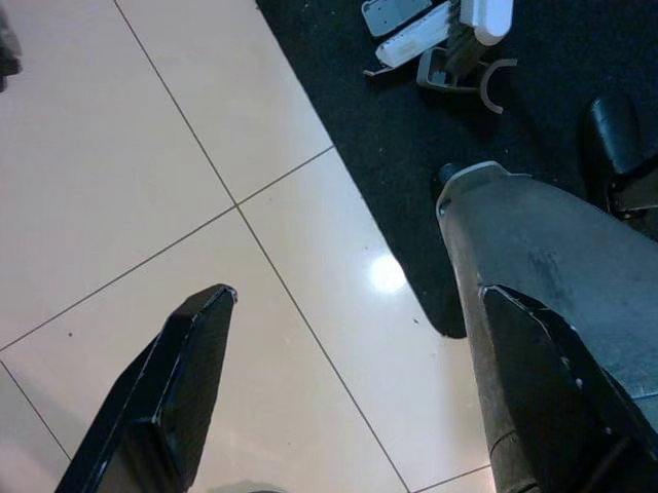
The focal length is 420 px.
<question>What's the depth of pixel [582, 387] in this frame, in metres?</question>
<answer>Roughly 0.071 metres.</answer>
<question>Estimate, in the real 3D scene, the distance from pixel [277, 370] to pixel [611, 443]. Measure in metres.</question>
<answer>Roughly 0.669 metres.</answer>
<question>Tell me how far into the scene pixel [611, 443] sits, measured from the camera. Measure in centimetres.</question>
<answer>6.5 centimetres, roughly.</answer>
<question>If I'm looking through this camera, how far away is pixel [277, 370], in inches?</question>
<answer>27.3 inches.</answer>
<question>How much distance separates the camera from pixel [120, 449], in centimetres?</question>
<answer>The depth is 6.2 centimetres.</answer>
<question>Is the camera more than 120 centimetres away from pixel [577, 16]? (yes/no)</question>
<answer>no</answer>
